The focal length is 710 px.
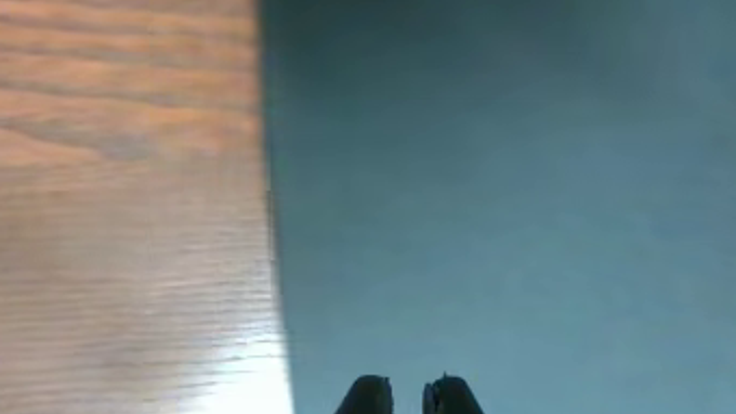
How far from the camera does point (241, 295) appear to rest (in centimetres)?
28.3

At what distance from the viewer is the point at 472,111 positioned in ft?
0.655

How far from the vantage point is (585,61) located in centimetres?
20.0

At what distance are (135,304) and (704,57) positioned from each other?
0.726 ft

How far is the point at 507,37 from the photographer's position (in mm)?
198

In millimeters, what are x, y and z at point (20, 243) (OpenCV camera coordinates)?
(-130, 13, 274)

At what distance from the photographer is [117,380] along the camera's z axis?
28.3 centimetres

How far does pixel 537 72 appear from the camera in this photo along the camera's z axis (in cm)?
20.0

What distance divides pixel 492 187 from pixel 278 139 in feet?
0.205

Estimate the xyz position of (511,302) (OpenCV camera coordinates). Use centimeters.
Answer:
(4.3, 2.8, 20.7)

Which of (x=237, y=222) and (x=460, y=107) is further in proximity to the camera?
(x=237, y=222)

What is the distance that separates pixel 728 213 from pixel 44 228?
241mm

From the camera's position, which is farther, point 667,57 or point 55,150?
point 55,150

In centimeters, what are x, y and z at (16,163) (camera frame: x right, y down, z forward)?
(-13.1, -1.7, 27.0)

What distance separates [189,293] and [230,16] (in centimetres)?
10.8

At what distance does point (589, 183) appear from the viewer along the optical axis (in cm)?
20.5

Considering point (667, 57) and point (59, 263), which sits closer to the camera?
point (667, 57)

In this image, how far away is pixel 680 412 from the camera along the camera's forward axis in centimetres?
21.5

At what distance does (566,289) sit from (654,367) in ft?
0.125

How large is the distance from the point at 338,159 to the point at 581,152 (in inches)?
2.80

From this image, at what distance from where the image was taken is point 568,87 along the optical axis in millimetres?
201
